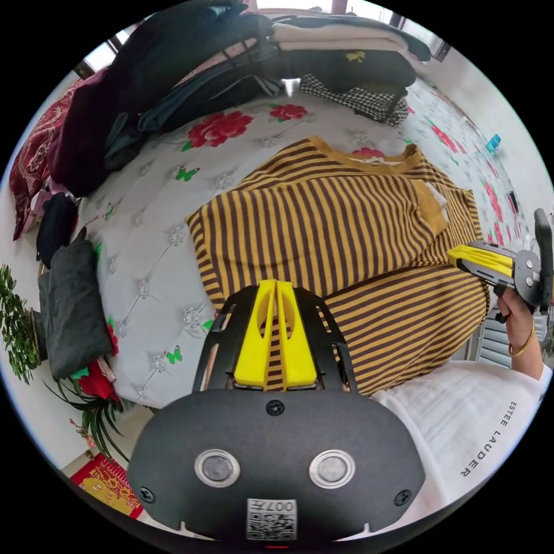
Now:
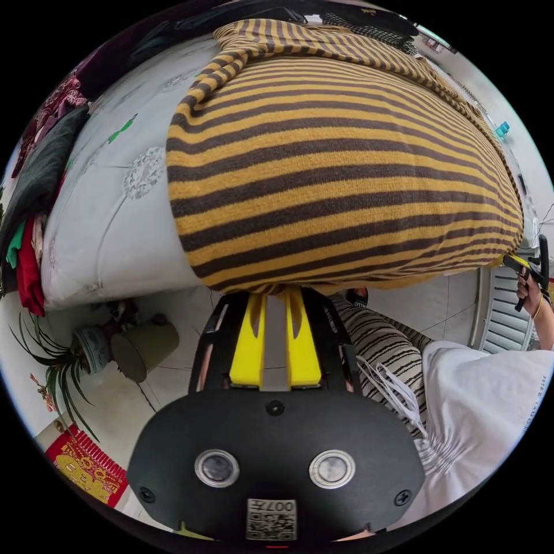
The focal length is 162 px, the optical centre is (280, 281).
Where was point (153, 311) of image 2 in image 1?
hidden
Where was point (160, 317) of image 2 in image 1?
hidden
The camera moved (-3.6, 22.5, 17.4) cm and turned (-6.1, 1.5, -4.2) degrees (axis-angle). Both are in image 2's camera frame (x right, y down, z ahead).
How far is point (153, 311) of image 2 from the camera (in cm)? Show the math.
Same point in image 1: hidden, so can't triangulate
Estimated depth ≈ 98.1 cm
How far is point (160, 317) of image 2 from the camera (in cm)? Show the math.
Same point in image 1: hidden, so can't triangulate
Estimated depth ≈ 98.3 cm
